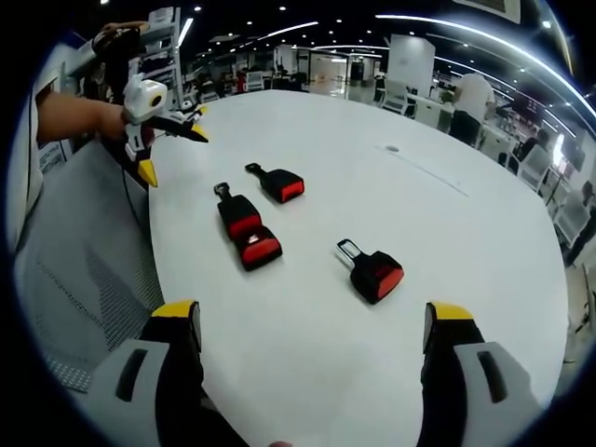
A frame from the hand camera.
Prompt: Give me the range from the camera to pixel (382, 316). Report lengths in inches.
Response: 7.5

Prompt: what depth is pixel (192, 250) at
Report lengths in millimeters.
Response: 254

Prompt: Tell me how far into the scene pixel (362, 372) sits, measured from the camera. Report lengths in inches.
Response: 5.7

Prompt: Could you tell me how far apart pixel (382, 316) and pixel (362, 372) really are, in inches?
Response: 2.7

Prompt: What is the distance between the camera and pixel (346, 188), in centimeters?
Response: 37.6

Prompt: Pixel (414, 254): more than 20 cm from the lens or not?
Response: Yep

